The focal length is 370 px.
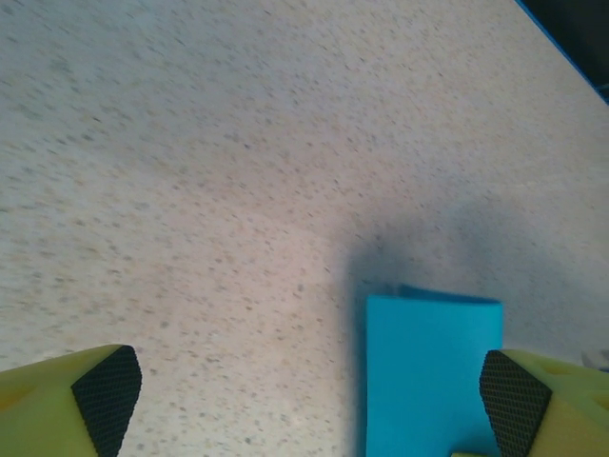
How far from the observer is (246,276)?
0.807 feet

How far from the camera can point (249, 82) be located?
0.254m

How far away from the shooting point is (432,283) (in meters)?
0.344

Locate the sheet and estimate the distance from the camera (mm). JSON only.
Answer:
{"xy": [433, 371], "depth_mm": 245}

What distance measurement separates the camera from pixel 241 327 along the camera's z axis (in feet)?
0.795

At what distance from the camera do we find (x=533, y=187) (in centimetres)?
45.3

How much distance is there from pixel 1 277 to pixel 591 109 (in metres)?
0.727

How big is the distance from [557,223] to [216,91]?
46.5cm

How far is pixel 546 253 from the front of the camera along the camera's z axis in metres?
0.463

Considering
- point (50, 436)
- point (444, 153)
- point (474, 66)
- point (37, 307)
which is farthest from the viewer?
point (474, 66)

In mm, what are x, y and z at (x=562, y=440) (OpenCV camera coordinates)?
(45, 37, 64)

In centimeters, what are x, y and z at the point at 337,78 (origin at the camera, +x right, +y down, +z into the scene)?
(2.6, -11.9, 29.5)

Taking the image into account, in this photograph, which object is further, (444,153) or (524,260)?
(524,260)

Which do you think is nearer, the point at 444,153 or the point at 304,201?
the point at 304,201

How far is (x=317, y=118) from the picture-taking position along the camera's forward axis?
0.928ft

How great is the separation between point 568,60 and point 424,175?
16.05 inches

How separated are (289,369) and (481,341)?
0.130 meters

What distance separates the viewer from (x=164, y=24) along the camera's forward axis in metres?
0.225
